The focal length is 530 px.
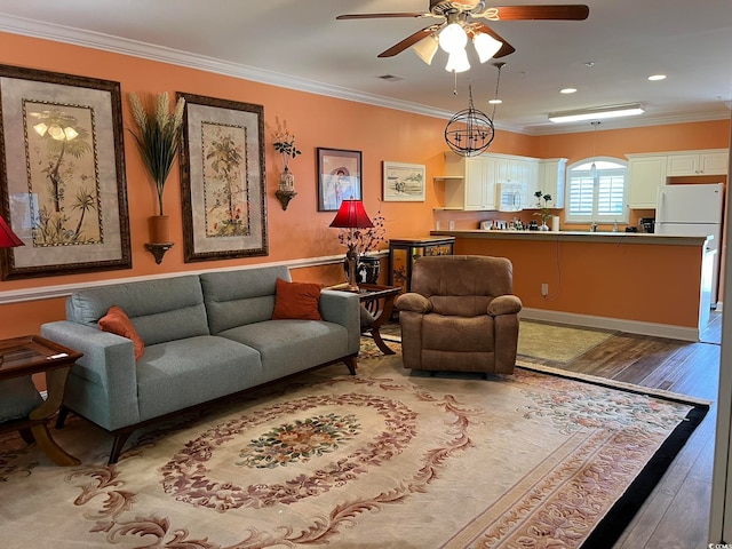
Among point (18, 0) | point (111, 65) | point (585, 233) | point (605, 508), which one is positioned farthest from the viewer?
point (585, 233)

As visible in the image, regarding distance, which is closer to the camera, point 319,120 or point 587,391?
point 587,391

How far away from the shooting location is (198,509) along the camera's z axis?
2.48 meters

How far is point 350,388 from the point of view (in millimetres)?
4090

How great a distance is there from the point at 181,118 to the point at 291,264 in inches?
68.3

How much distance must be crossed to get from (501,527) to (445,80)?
4.24 meters

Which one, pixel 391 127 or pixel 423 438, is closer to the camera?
pixel 423 438

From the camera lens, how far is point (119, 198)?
398 cm

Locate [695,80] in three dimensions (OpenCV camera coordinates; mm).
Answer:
(3321, -1951, 5336)

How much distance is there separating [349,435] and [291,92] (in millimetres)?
3413

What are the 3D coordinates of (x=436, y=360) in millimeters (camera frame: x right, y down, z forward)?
(562, 690, 4238)

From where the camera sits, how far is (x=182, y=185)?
4.36m

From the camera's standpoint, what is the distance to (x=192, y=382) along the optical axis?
3.25 meters

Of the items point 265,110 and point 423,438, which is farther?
point 265,110

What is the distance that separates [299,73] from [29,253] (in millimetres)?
2758

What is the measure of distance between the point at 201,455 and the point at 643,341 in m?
4.50

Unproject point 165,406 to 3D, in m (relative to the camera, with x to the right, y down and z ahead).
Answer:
(-1.18, 0.78, 3.13)

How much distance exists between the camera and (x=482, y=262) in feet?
15.1

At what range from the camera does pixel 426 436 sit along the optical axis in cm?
324

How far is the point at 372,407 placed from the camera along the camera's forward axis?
3.69 metres

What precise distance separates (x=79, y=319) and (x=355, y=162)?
3342 mm

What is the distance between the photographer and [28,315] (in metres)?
3.60

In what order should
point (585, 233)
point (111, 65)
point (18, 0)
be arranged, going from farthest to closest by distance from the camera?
1. point (585, 233)
2. point (111, 65)
3. point (18, 0)
